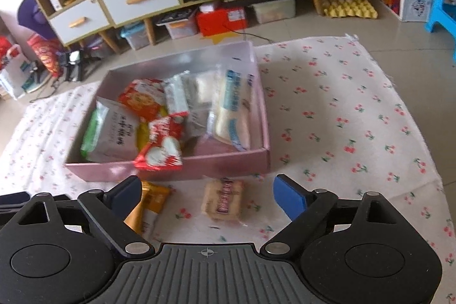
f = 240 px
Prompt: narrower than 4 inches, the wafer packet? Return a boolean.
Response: true

